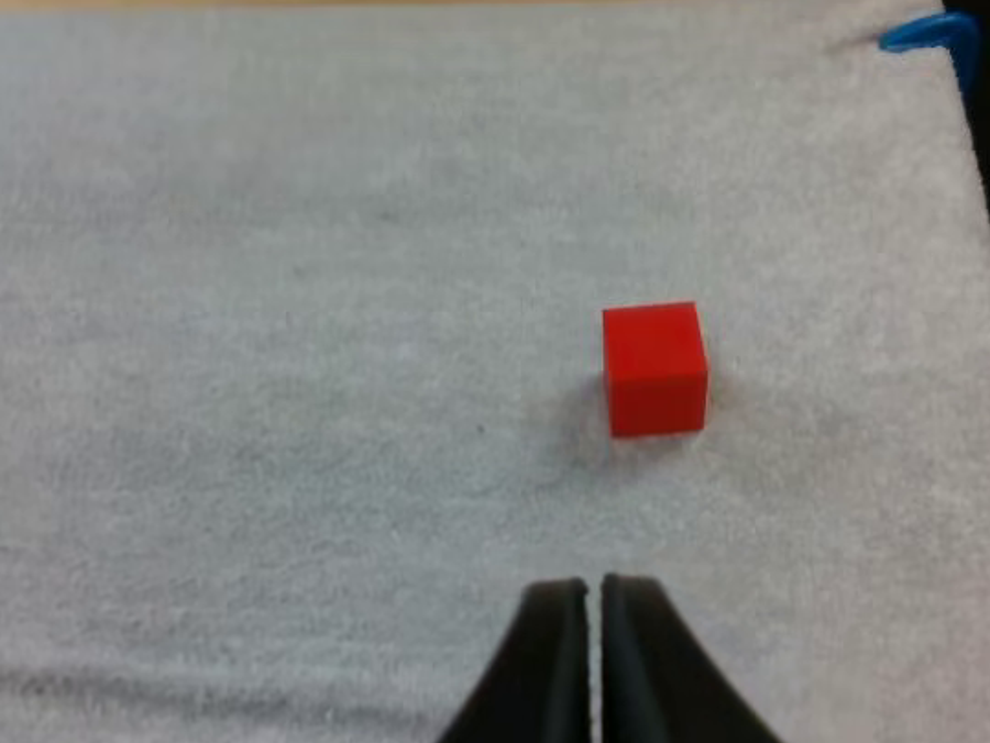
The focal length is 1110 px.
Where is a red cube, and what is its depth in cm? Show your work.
Position in the image: (653, 343)
Edges: (650, 305), (661, 433)
Size in the image = √((661 − 650)² + (433 − 305)²) = 128 px
Actual size ≈ 5.2 cm
Depth = focal length × actual size / size in the image = 1110 × 5.2 / 128 = 45.1 cm
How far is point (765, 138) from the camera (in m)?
0.565
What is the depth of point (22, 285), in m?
0.534
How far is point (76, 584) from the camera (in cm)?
42.7
